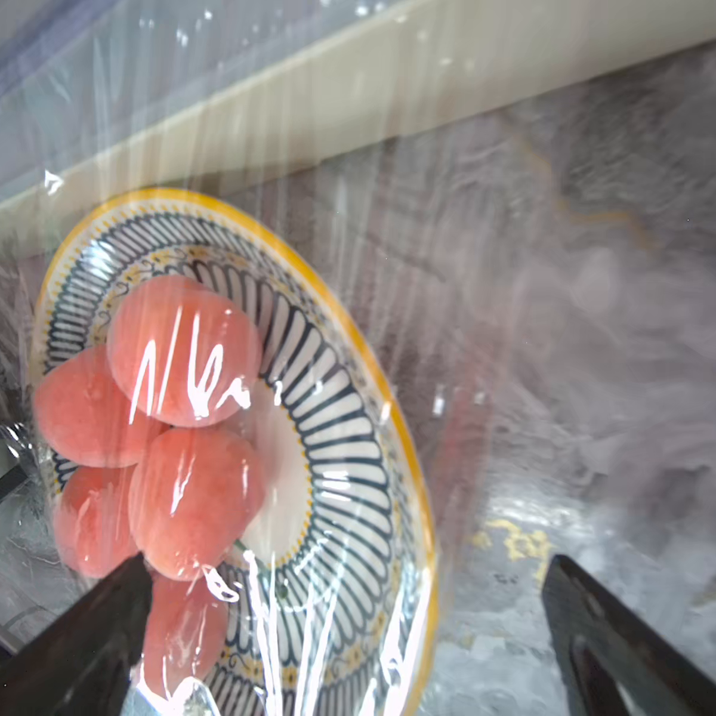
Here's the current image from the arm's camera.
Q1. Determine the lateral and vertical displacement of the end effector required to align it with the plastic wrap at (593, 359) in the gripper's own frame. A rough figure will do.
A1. 67mm right and 38mm up

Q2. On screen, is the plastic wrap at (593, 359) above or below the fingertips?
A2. above

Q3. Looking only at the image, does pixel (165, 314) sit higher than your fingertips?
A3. yes

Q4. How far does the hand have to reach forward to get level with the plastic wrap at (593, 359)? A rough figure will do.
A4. 34mm

